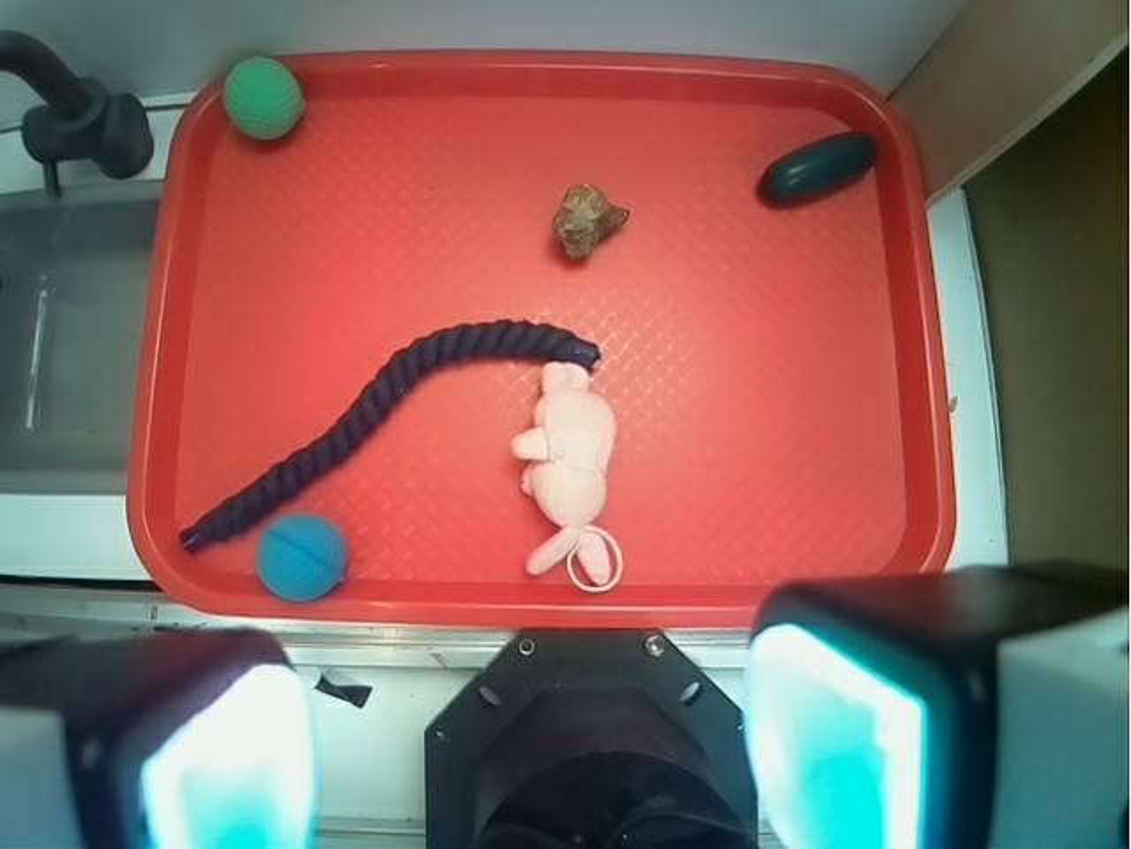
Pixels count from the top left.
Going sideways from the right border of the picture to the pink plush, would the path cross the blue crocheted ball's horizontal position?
No
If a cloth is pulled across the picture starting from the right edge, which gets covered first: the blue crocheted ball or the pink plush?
The pink plush
